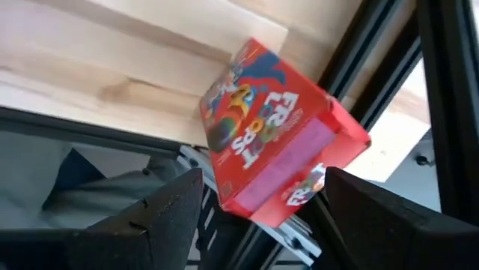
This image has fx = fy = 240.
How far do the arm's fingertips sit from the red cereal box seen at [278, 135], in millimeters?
20 millimeters
